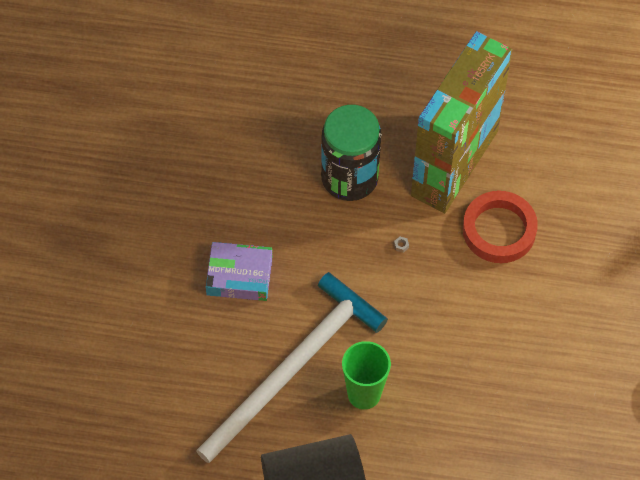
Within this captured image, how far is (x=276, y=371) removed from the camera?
8.611 feet

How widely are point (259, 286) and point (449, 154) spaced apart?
331mm

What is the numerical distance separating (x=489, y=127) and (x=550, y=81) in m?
0.176

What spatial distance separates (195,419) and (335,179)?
405 mm

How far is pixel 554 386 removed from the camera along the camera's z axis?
2643mm

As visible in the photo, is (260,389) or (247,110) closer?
(260,389)

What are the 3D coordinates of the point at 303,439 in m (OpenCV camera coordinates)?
(-0.023, 0.276, 2.604)

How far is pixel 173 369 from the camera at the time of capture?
265.1 cm

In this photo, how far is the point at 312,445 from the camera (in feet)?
6.234

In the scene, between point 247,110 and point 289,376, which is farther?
point 247,110

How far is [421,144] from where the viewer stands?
263.7cm

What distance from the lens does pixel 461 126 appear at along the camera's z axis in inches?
101.26

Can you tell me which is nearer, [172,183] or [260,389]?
[260,389]

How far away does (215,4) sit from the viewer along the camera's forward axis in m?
2.936

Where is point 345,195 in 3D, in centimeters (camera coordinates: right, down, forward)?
(3.7, -6.5, 275.6)

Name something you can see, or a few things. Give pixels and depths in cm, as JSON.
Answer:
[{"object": "hammer", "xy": [296, 360], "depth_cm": 263.1}]

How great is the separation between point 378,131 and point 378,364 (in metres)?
0.334

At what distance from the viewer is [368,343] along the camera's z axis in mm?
2554
